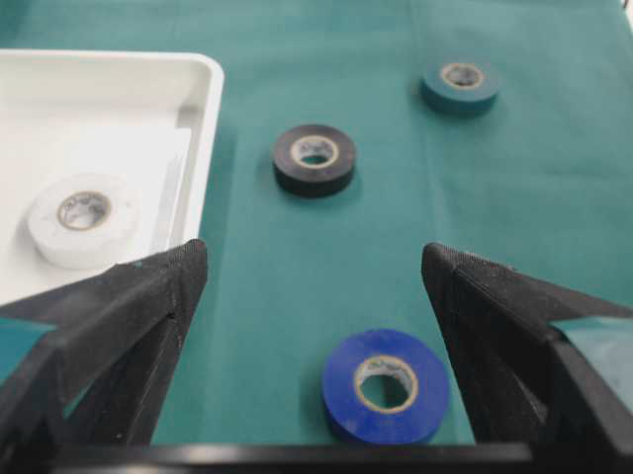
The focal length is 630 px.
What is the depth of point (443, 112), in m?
0.561
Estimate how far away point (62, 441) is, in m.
0.089
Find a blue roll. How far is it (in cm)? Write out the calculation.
Location: (390, 353)
Edge pixels: (321, 387), (448, 387)
Apparent size = 448 - 321 = 127 px
Physical size ≈ 7.4 cm
Distance from the camera = focal length * physical size / apparent size = 630 * 7.4 / 127 = 36.7 cm
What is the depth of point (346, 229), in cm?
47.0
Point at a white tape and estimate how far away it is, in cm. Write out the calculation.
Location: (84, 217)
Edge pixels: (29, 227), (137, 215)
Apparent size = sqrt((137 - 29)^2 + (227 - 215)^2) = 109 px
Physical size ≈ 7.4 cm
Distance from the camera = focal length * physical size / apparent size = 630 * 7.4 / 109 = 42.8 cm
